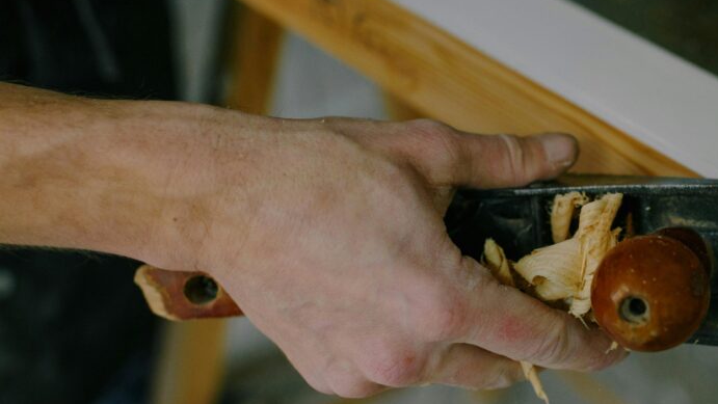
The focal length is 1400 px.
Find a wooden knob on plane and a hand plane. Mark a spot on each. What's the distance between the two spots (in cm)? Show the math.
Wooden knob on plane: pixel (654, 290), depth ~ 46.4 cm
Hand plane: pixel (641, 212), depth ~ 51.1 cm
Offset across the image ~ 2.6 cm
Depth offset = 51.1 - 46.4 = 4.7 cm
Total distance = sqrt(offset across the image**2 + depth offset**2) = sqrt(2.6**2 + 4.7**2) = 5.4 cm
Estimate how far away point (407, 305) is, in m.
0.509
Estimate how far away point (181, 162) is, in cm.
51.4
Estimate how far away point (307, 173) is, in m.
0.511
